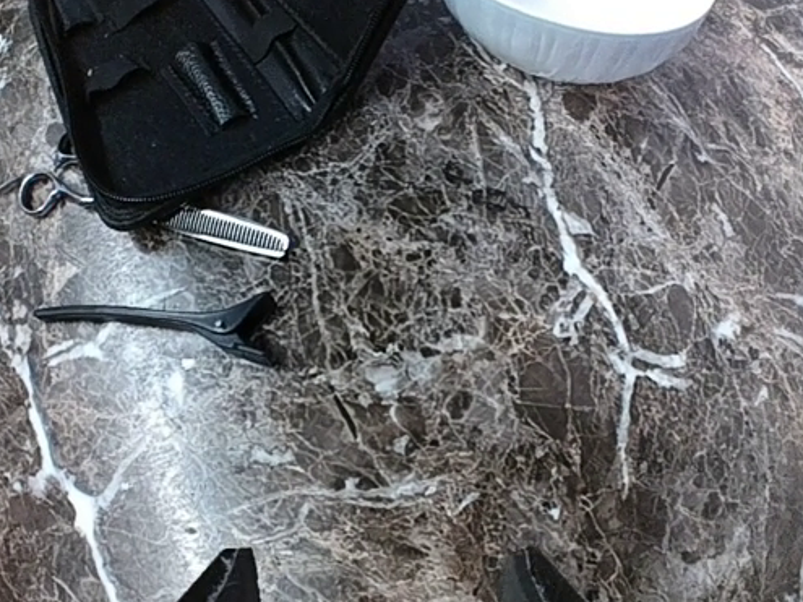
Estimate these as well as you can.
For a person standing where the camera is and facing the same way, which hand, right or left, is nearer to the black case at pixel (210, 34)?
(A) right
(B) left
B
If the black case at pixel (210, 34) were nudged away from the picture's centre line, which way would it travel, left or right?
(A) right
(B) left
B
